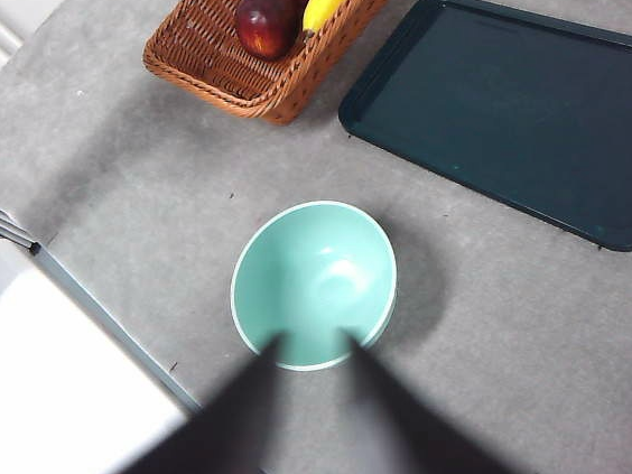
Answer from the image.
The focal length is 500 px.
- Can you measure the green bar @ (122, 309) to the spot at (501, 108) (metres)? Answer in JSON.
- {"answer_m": null}
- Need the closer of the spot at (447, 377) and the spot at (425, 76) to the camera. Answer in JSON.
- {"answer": "spot at (447, 377)"}
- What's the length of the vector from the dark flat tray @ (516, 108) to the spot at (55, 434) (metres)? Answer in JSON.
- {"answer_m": 0.463}
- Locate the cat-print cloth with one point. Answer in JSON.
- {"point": null}
